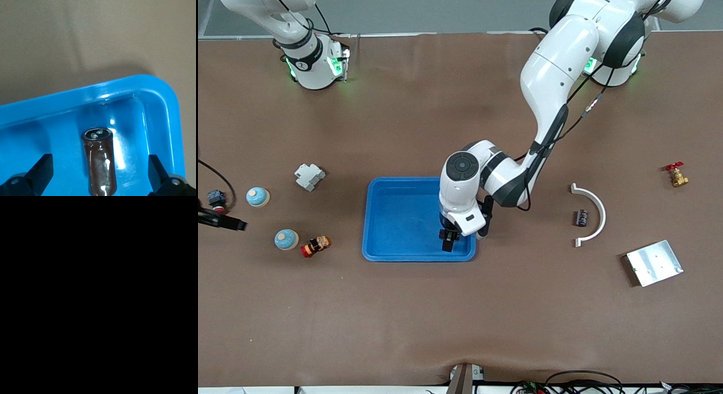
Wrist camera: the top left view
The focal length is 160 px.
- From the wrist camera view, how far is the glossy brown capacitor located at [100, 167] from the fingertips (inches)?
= 0.8
